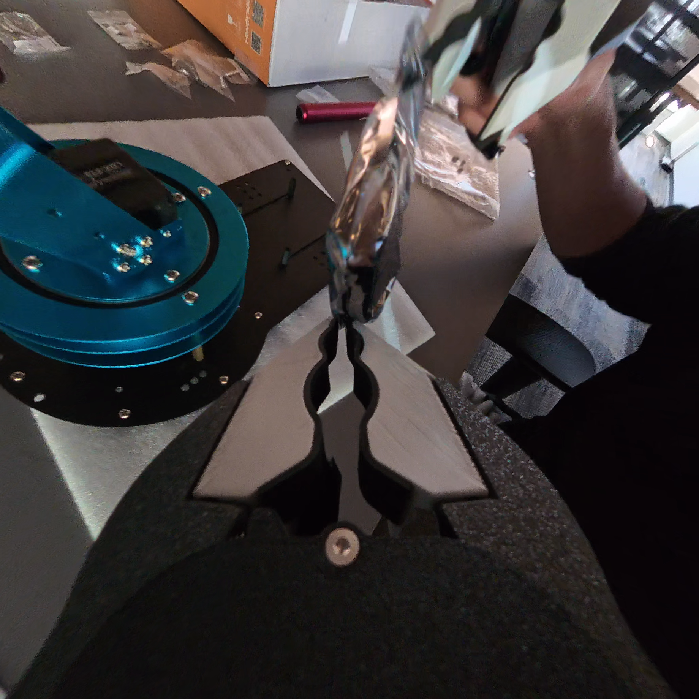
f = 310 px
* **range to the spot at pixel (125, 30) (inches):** 12.9
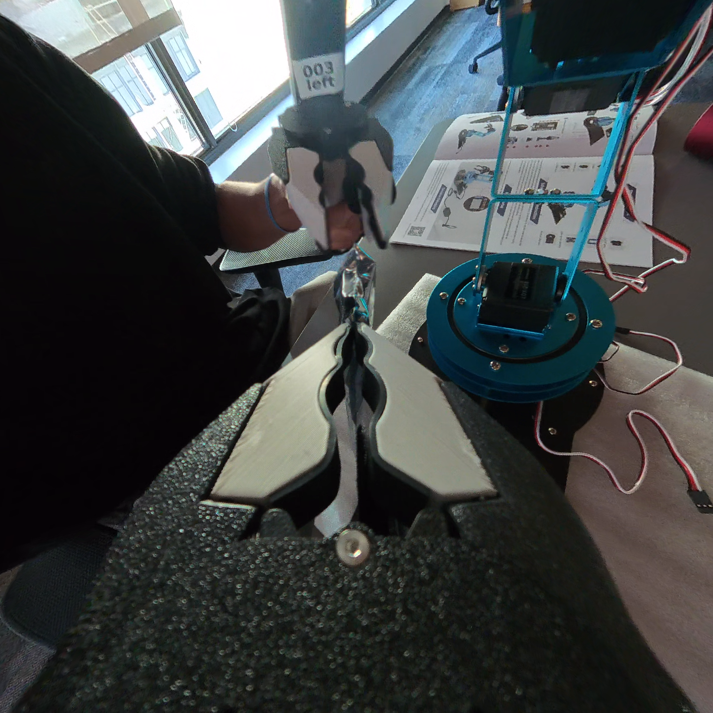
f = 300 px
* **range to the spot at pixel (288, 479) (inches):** 2.6
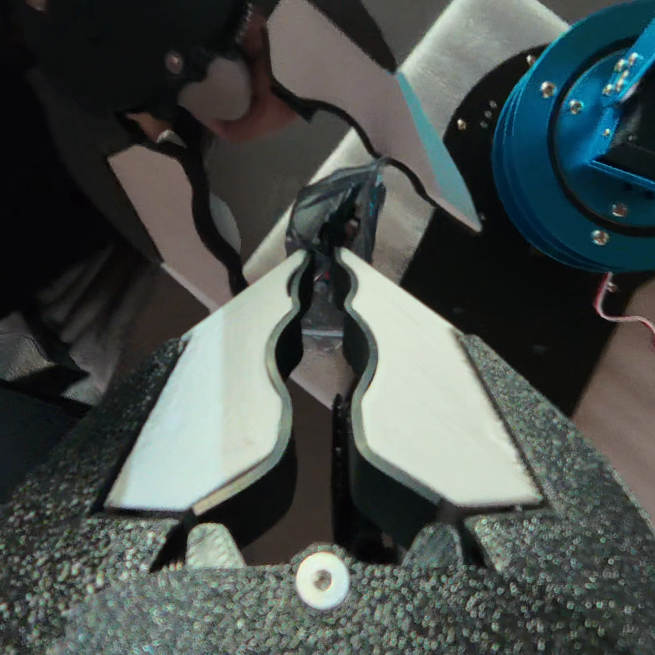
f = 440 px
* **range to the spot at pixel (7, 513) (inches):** 2.5
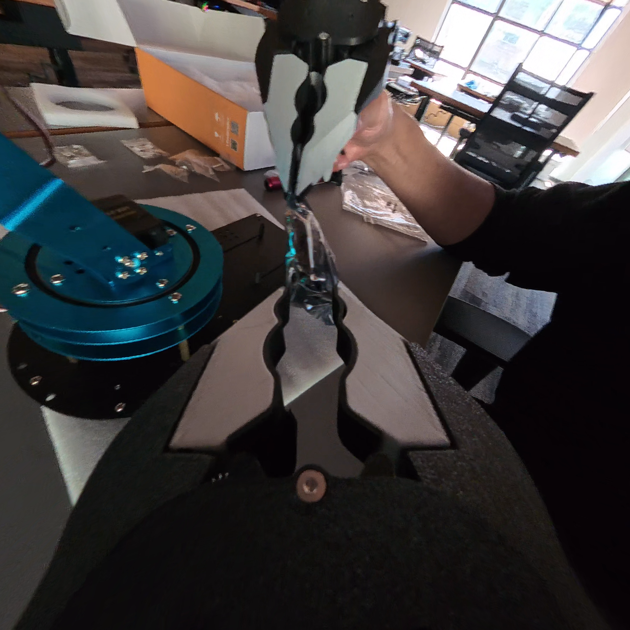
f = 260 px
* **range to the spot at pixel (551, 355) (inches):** 11.3
